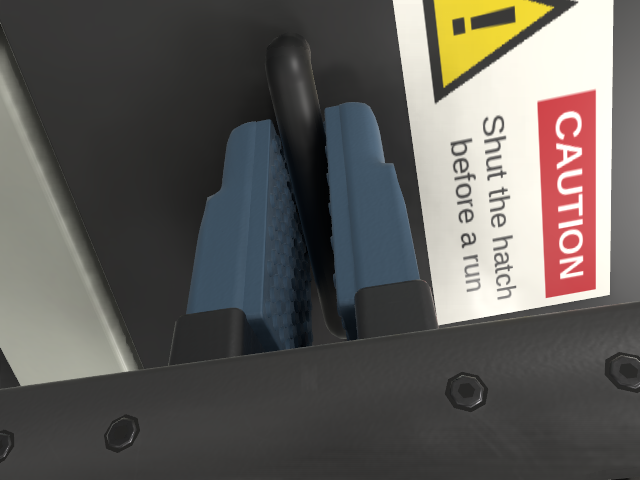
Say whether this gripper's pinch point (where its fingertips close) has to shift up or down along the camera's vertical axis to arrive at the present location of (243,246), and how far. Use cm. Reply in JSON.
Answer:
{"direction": "down", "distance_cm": 1.7}

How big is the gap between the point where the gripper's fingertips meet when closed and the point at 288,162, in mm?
13

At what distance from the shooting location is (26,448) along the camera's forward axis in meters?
0.069

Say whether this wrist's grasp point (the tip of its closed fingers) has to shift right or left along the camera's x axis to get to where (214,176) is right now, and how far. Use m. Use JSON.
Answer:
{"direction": "left", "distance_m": 0.028}

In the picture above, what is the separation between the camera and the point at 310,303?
12.3 centimetres

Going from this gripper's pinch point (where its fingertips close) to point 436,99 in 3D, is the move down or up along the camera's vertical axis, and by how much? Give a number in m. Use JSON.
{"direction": "up", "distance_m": 0.020}

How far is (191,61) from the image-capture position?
0.132m

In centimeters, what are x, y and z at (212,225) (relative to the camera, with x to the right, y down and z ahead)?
(-2.0, -0.3, 9.8)

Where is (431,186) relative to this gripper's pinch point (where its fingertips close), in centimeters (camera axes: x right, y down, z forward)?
(3.2, 0.2, 1.4)

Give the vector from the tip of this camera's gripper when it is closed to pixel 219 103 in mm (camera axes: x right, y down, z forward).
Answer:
(-25, -19, 6)

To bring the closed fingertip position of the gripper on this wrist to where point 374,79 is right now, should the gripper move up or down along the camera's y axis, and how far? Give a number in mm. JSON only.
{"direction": "up", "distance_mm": 24}

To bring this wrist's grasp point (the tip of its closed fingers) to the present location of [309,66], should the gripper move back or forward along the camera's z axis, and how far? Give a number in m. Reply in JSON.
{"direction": "back", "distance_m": 0.019}

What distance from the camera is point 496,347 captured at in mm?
64

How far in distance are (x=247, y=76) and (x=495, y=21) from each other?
0.062 meters

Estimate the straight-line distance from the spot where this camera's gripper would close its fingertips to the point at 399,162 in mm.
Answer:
26

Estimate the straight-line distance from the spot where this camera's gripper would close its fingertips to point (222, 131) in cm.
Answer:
2.9

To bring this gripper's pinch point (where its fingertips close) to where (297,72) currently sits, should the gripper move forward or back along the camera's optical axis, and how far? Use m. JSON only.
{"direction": "back", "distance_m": 0.021}

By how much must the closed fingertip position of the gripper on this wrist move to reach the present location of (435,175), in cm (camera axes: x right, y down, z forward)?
(3.3, -0.1, 1.3)

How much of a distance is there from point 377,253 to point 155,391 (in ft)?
0.128
